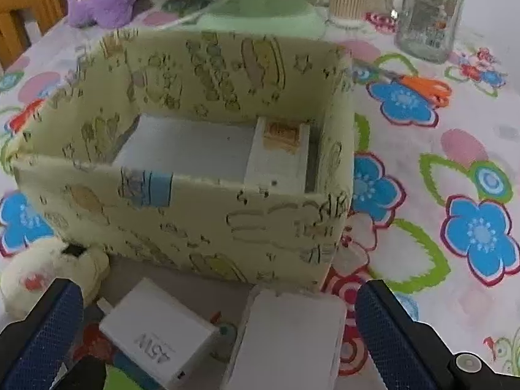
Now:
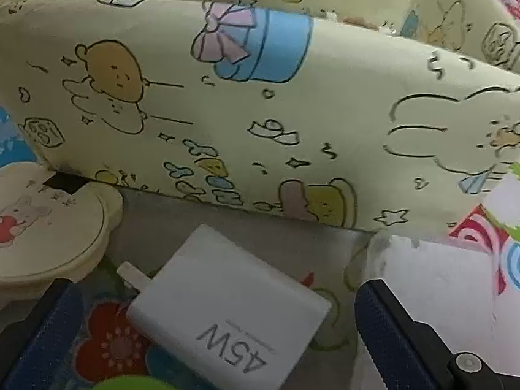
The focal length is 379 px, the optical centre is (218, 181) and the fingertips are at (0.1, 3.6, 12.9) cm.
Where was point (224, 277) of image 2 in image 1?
[153, 309]
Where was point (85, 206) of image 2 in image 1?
[85, 266]
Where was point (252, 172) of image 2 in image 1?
[172, 249]
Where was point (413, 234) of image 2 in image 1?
[280, 287]
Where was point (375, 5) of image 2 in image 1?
[296, 109]
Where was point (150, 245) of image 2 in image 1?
[122, 289]
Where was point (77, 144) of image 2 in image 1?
[76, 228]
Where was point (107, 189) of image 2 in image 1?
[99, 254]
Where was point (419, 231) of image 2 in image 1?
[289, 285]
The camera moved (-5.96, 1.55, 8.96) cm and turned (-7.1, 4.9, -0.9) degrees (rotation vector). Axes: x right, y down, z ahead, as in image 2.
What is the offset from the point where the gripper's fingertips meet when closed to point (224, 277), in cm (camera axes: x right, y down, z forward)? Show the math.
In image 1: (153, 309)
Lens distortion: small
Corrected for the turn = (153, 309) rotated by (7.1, -4.9, 0.9) degrees = (120, 259)
Parallax in x = 120 - 224 = -104 px
Pixels from centre = 120 - 218 = -98 px
Depth = (focal length * move right - pixels from centre * move ahead) / parallax = (379 * (-5.96) - (-98) * 8.96) / (-104) = (-2258.84 - (-878.08)) / (-104) = -1380.76 / (-104) = 13.3 cm
Right of the camera = (x - centre x) * depth / focal length = (224 - 218) * 13.3 / 379 = 0.2 cm
Down from the camera = (y - centre y) * depth / focal length = (277 - 181) * 13.3 / 379 = 3.4 cm
From the fingertips = (right, down, depth) - fingertips = (0.2, 3.4, 13.3) - (0.1, 3.6, 12.9) = (0.1, -0.2, 0.4) cm
Between the fingers? yes
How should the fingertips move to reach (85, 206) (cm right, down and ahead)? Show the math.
In image 1: (85, 266)
Lens distortion: too large to triangulate
Depth ~ 15.2 cm
Right of the camera ~ -5.6 cm
Down from the camera ~ 1.0 cm
From the fingertips = (right, down, depth) - fingertips = (-5.6, 1.0, 15.2) - (0.1, 3.6, 12.9) = (-5.7, -2.6, 2.3) cm
Between the fingers? no
